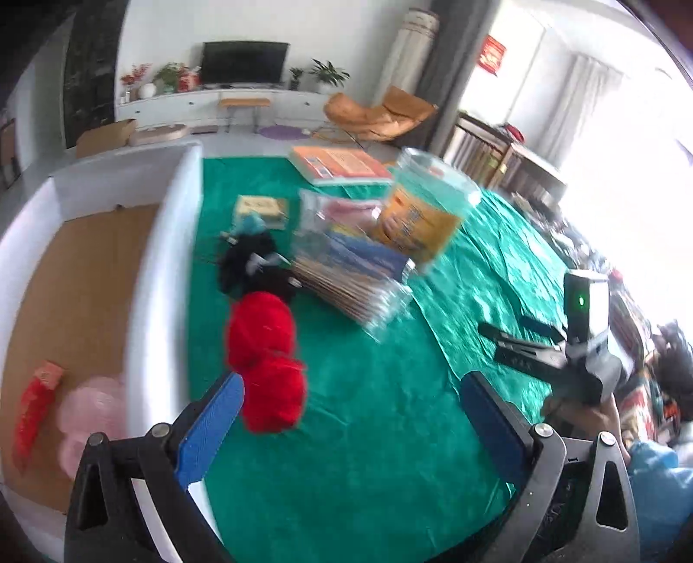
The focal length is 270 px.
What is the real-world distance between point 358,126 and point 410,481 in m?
2.055

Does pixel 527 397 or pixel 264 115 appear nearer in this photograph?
pixel 527 397

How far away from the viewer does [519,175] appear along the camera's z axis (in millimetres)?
2600

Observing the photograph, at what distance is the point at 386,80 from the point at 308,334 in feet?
9.700

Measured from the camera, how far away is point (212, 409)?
78 millimetres

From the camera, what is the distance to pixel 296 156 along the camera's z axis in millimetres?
508

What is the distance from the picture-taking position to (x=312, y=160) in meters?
0.503

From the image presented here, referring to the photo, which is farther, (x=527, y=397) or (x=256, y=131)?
(x=256, y=131)

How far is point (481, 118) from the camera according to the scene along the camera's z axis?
202.6 cm

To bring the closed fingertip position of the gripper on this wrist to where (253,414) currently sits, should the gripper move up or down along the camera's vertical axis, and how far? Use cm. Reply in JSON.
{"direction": "down", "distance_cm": 5.1}

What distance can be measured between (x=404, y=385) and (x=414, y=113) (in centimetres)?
235.8

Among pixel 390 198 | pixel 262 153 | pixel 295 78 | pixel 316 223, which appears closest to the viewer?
pixel 390 198

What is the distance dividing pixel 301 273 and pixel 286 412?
0.530 ft

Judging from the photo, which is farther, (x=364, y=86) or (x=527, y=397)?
(x=364, y=86)

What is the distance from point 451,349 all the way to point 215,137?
2.469m

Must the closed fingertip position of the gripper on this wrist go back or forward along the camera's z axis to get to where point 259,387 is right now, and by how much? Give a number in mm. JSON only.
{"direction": "forward", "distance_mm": 46}

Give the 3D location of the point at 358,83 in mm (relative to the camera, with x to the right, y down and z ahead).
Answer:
(89, -2311, 2196)

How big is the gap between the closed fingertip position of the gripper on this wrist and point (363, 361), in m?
0.144

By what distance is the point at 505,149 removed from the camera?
1633 mm

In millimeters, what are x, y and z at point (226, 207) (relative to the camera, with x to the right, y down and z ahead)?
(-198, -143, 376)

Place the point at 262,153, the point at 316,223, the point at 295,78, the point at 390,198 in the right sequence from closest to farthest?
1. the point at 390,198
2. the point at 316,223
3. the point at 262,153
4. the point at 295,78

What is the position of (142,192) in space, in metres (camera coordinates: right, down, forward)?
(-0.331, -0.168, 0.303)

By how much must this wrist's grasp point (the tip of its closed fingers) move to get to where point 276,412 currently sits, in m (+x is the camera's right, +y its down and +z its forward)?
(-0.053, 0.047, 0.042)

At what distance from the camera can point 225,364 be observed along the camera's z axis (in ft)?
0.740

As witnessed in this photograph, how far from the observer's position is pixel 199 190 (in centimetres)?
36.1

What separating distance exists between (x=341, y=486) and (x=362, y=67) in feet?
10.556

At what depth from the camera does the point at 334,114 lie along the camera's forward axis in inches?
67.82
